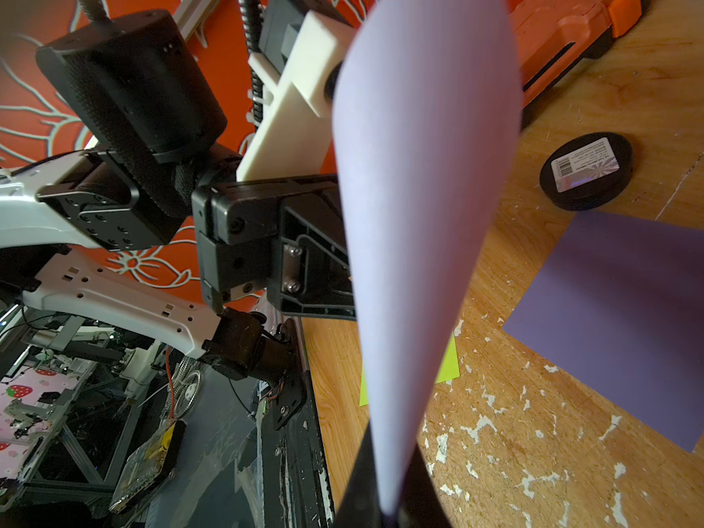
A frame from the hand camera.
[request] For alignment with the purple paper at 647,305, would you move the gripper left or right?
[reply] The answer is right.
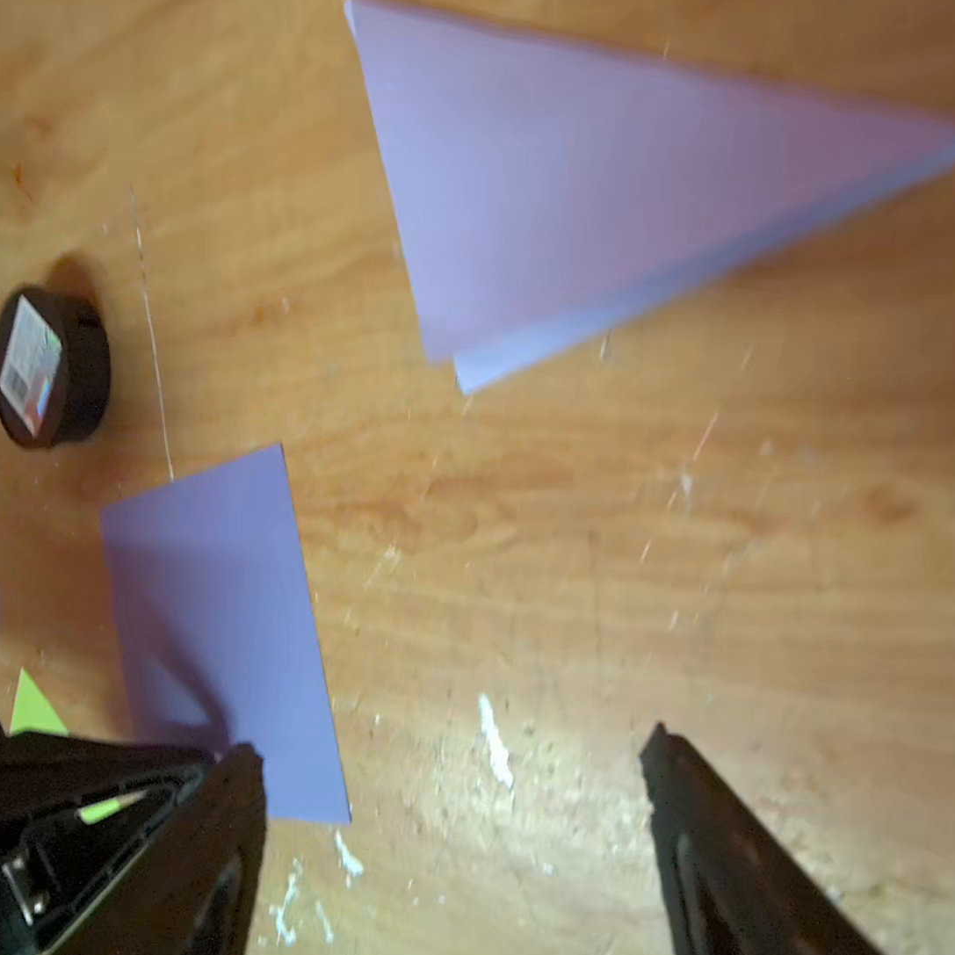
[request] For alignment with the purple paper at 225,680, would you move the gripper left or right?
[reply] The answer is left.
